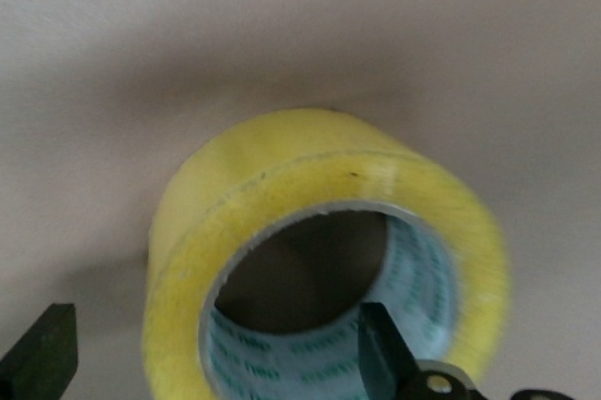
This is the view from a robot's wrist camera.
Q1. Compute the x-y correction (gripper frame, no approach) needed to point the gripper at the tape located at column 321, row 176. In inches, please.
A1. 1.1 to the right, 2.1 up

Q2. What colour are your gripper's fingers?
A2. My gripper's fingers are black.

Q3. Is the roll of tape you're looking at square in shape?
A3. No, the roll of tape is round.

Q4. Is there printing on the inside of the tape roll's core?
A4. Yes, there is printed text on the inside of the core.

